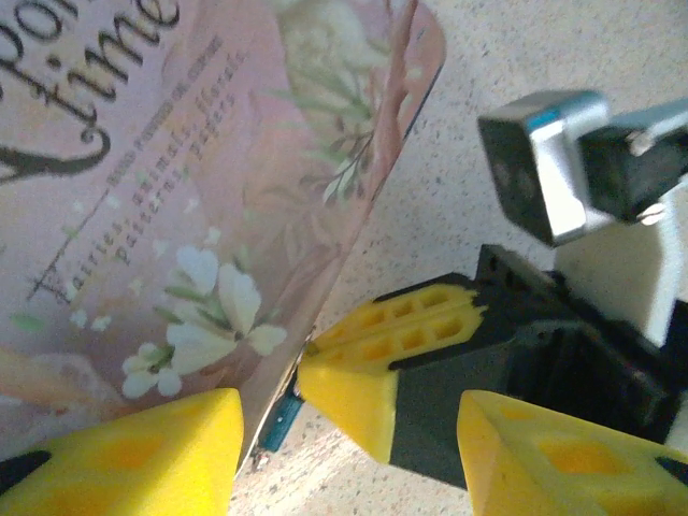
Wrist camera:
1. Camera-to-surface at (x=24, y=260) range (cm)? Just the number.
8.5
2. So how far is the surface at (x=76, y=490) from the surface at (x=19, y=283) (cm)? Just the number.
4.9
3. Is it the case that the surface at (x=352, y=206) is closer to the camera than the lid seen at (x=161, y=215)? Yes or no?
No
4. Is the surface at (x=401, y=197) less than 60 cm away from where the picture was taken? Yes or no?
Yes
